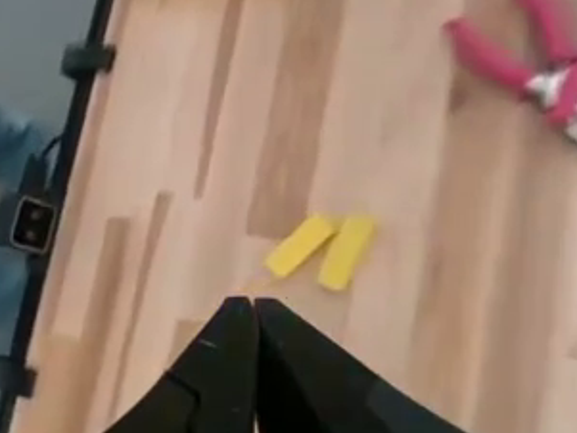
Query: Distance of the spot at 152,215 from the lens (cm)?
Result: about 51.6 centimetres
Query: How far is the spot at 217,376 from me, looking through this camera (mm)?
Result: about 74 millimetres
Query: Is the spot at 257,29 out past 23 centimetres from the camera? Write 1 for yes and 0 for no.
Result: 1
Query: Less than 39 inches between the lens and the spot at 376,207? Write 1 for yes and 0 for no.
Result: 1
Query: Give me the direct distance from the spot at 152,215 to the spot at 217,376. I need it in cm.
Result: about 45.5 centimetres
